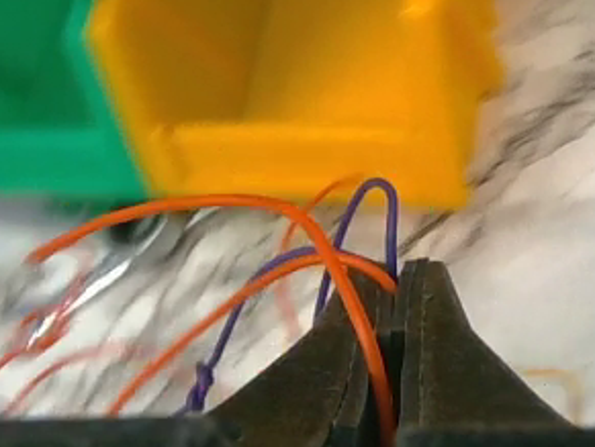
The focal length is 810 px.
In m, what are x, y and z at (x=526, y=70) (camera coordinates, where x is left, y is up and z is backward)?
(-0.084, 0.057, -0.286)

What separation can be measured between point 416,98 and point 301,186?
58 millimetres

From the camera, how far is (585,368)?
0.777ft

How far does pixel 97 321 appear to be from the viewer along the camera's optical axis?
0.348m

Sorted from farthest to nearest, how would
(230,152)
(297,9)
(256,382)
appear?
(297,9) → (230,152) → (256,382)

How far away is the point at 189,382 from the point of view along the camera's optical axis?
0.312 m

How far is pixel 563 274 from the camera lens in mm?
251

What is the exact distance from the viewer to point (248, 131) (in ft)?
0.891

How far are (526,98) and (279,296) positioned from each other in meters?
0.117

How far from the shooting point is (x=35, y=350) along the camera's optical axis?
0.359 meters

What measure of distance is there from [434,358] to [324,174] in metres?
0.172

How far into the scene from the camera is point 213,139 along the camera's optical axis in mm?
279

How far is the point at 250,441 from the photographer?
7.3 cm

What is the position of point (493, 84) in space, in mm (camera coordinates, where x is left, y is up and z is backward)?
(-70, 49, -277)

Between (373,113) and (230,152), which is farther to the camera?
(373,113)

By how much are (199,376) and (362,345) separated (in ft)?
0.707

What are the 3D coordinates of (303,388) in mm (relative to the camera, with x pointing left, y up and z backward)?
(-1, -18, -89)

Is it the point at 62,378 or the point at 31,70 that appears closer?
the point at 62,378

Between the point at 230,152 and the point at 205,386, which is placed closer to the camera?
the point at 230,152

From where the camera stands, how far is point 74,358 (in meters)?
0.346

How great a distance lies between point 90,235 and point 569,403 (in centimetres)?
21.7

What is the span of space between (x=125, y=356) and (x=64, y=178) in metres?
0.073

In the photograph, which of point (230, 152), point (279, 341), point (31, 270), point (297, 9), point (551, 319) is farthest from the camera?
point (31, 270)
